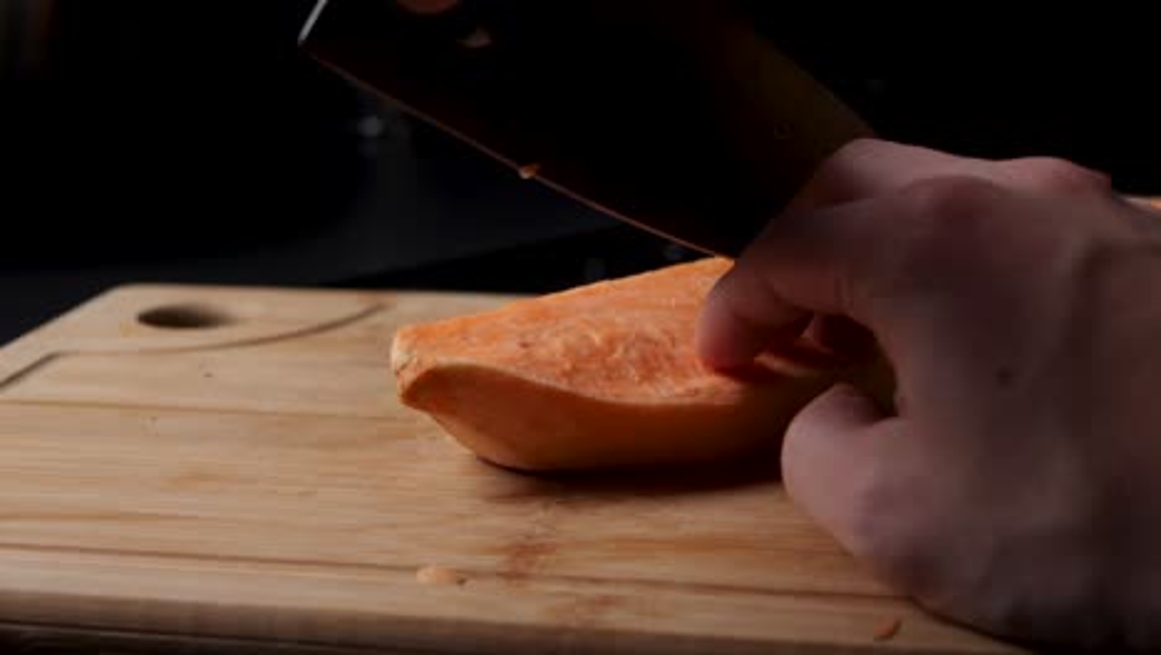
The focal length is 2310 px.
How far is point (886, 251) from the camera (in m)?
0.443
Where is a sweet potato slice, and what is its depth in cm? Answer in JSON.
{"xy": [606, 378], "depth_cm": 49.3}
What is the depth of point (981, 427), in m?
0.427
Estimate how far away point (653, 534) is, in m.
0.461
